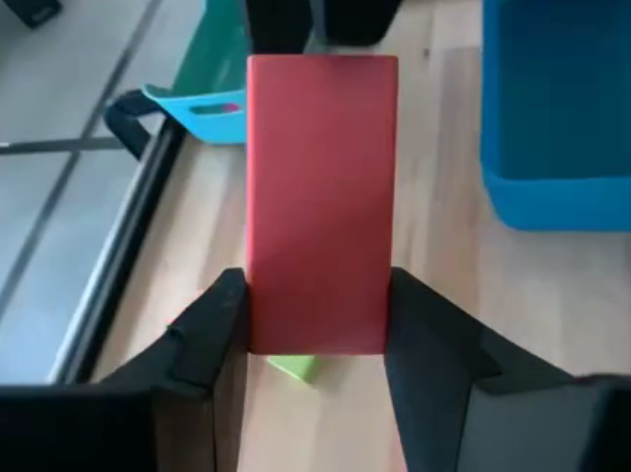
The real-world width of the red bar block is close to 29 millimetres.
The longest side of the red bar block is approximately 59 millimetres.
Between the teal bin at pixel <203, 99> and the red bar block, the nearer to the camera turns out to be the red bar block.
